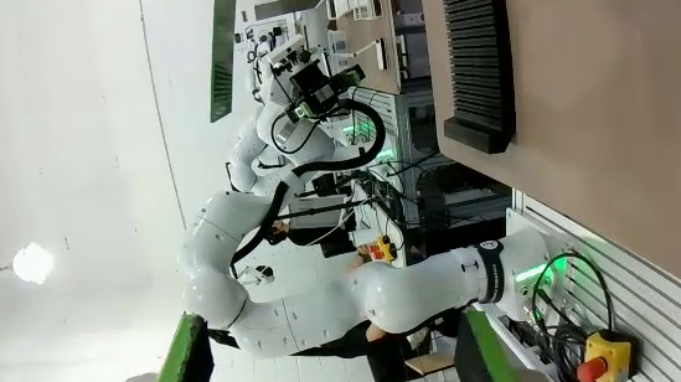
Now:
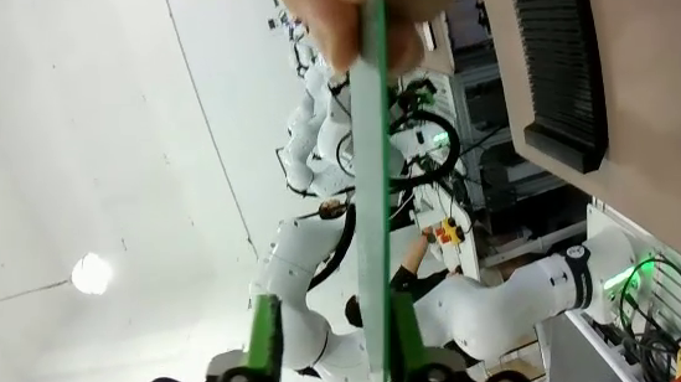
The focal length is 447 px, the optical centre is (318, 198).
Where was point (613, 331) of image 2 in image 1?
[527, 331]
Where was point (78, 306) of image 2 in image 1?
[15, 298]
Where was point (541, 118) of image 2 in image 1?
[460, 112]
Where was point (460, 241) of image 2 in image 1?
[393, 258]
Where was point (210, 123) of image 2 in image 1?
[165, 130]
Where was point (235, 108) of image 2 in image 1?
[191, 118]
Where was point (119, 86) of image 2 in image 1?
[82, 82]
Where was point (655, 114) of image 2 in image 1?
[554, 93]
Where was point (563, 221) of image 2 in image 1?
hidden
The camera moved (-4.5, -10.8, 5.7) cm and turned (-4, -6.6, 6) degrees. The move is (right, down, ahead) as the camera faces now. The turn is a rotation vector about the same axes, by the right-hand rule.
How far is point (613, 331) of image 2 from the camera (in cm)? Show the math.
Same point in image 1: (527, 331)
Lens distortion: too large to triangulate
Depth by eye ≈ 80.3 cm
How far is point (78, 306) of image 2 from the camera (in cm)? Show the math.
Same point in image 1: (15, 298)
Lens distortion: too large to triangulate
Depth by eye ≈ 526.2 cm
